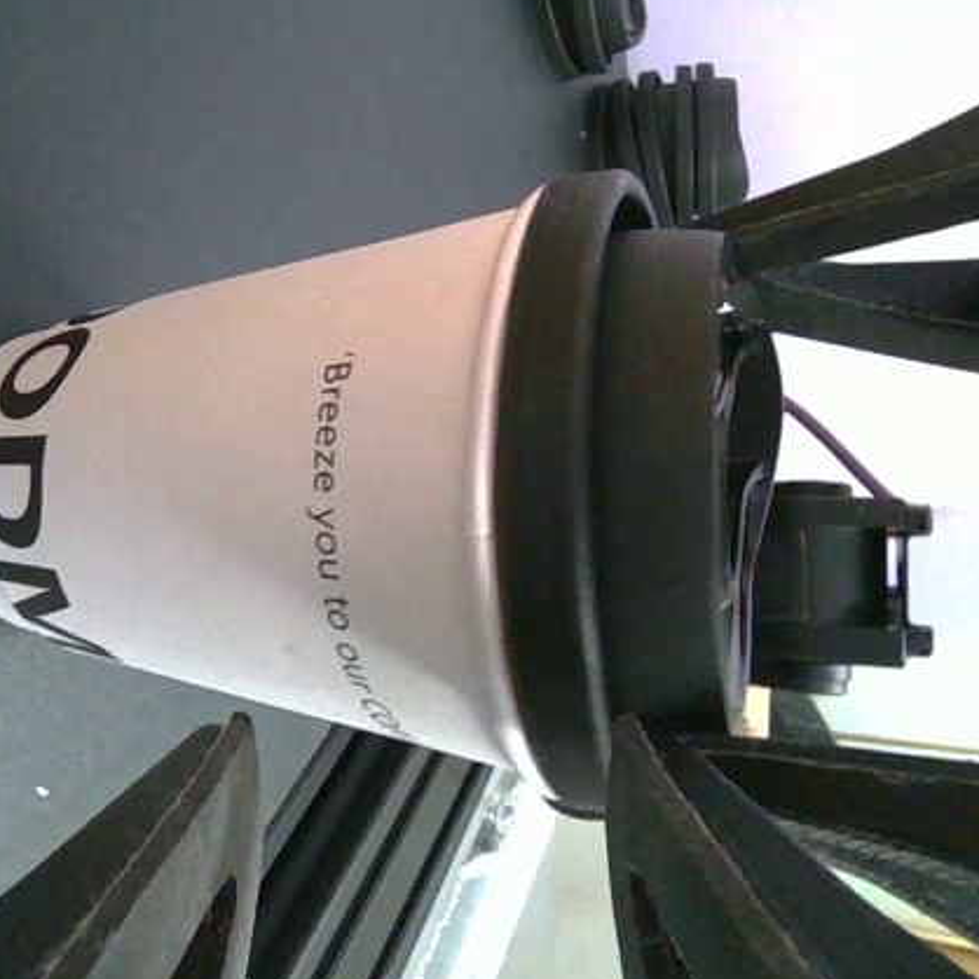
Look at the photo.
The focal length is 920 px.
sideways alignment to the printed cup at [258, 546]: Left: 2.1 centimetres.
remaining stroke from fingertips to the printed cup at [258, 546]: 2.3 centimetres.
